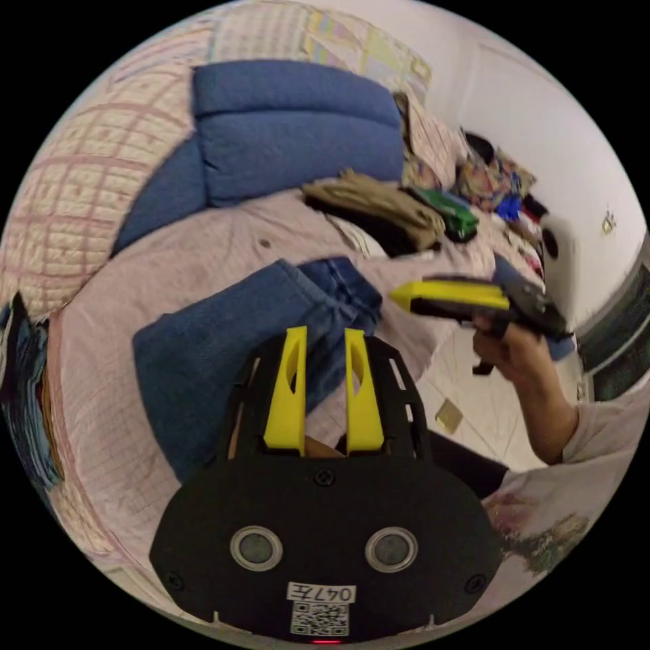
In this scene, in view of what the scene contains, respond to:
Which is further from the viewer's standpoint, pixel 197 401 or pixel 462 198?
pixel 462 198

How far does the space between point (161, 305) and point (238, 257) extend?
0.193 meters

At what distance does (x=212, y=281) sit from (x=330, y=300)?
0.246m

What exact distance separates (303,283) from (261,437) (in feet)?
0.814

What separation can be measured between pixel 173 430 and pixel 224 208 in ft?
2.047

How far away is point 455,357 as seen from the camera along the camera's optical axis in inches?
41.36

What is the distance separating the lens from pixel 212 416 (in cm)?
20.7

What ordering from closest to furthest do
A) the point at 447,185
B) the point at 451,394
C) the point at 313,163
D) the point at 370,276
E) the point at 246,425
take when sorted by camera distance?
the point at 246,425 → the point at 370,276 → the point at 313,163 → the point at 451,394 → the point at 447,185

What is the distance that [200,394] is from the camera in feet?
0.709

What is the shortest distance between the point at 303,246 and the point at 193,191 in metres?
0.422

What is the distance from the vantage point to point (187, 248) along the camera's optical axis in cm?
36.8

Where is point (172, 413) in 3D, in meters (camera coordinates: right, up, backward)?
(-0.213, -0.111, -0.194)

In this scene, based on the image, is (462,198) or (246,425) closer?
(246,425)

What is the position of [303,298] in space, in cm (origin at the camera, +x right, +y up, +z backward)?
(-3.7, 5.0, -27.7)

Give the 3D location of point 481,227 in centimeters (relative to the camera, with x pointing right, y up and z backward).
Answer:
(95.5, 64.9, -84.8)

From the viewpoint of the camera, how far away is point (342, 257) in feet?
1.043

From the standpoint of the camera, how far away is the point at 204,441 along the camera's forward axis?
0.188 meters

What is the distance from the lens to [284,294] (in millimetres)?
274

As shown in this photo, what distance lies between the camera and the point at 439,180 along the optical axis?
1.004m

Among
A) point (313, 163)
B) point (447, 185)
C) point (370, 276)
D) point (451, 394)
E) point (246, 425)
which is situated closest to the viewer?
point (246, 425)

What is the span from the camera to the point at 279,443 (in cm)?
6.2

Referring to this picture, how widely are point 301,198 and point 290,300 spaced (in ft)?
1.654

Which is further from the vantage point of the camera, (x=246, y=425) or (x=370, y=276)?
(x=370, y=276)
